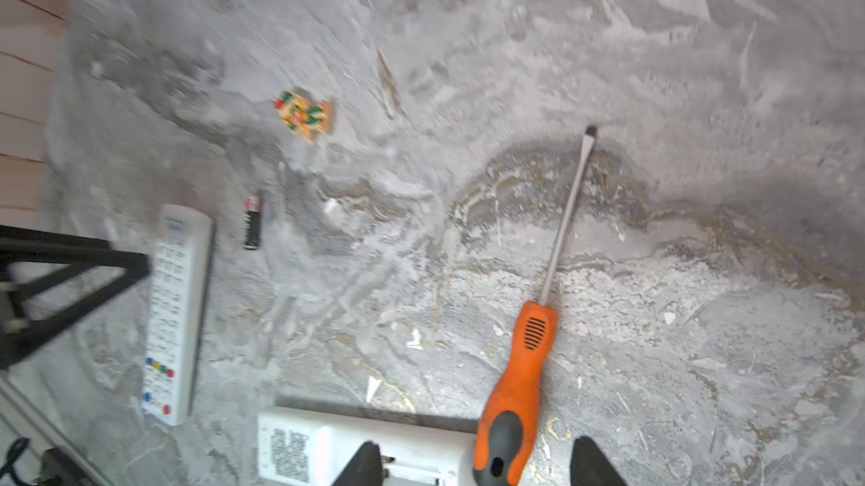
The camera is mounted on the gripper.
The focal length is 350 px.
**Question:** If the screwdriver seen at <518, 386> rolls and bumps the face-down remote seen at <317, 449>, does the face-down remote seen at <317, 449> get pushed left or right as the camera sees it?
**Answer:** Left

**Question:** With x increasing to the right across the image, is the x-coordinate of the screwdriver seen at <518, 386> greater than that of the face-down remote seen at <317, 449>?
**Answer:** Yes

